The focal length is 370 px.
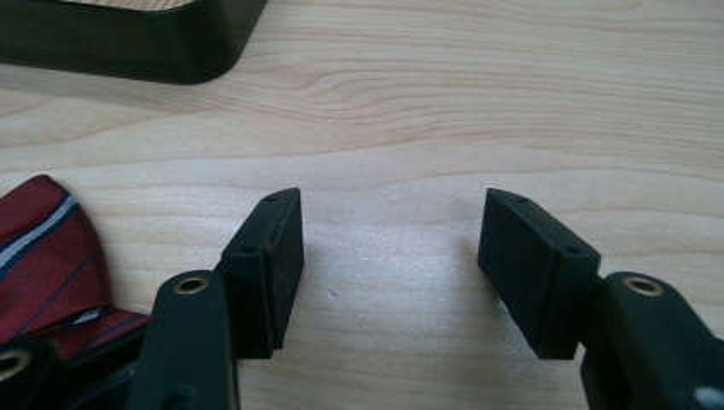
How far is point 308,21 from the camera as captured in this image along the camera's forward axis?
0.533 ft

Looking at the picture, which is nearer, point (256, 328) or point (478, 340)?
point (256, 328)

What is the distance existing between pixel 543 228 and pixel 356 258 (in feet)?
0.174

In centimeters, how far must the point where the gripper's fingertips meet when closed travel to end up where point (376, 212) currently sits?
0.8

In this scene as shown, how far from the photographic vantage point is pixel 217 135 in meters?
0.131

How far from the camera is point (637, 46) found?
0.515 feet

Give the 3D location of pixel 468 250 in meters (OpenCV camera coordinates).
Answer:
(0.032, 0.013, 0.111)

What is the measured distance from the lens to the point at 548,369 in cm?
9.5

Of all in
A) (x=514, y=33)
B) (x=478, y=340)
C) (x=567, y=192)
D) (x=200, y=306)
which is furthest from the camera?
(x=514, y=33)

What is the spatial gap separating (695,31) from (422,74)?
0.126m

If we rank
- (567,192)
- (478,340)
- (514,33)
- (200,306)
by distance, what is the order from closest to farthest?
1. (200,306)
2. (478,340)
3. (567,192)
4. (514,33)

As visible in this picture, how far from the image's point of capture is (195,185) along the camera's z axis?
121mm

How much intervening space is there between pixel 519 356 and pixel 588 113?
95 millimetres

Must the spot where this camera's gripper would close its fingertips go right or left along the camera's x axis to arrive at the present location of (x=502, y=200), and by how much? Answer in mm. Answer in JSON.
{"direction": "right", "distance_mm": 24}

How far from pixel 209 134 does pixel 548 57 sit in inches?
5.46

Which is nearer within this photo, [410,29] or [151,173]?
[151,173]

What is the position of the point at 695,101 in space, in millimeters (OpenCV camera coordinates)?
(129, -40, 141)

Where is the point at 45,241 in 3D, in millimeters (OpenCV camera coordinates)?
(-87, 10, 102)

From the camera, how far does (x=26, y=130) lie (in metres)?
0.132

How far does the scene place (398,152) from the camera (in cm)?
12.8

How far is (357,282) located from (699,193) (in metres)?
0.116

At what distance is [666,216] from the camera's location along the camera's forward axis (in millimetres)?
117

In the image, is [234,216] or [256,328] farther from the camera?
[234,216]

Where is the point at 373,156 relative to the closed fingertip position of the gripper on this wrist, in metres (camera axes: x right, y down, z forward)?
(-0.005, -0.025, 0.015)

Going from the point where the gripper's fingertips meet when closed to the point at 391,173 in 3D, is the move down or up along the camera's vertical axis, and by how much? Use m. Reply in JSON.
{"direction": "up", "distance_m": 0.019}

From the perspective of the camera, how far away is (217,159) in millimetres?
126
